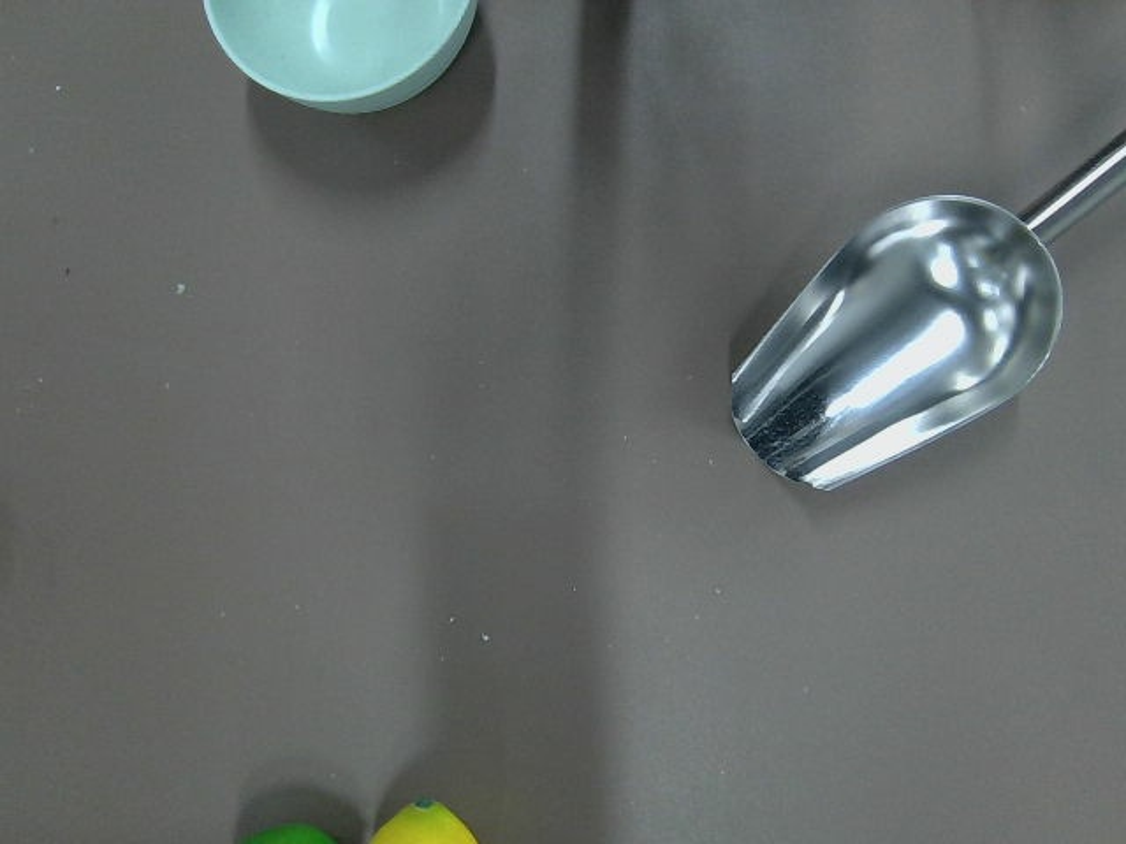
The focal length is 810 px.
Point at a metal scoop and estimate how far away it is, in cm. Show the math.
Position in the image: (928, 320)
Edges: (893, 207), (996, 405)
Span in the image = √((996 − 893)² + (405 − 207)²) = 223 px
Physical span ≈ 9.7 cm
Depth = focal length × physical span ÷ span in the image = 810 × 9.7 ÷ 223 = 35.2 cm
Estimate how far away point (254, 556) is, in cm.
42.5
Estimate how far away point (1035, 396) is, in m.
0.38
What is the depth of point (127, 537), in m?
0.43
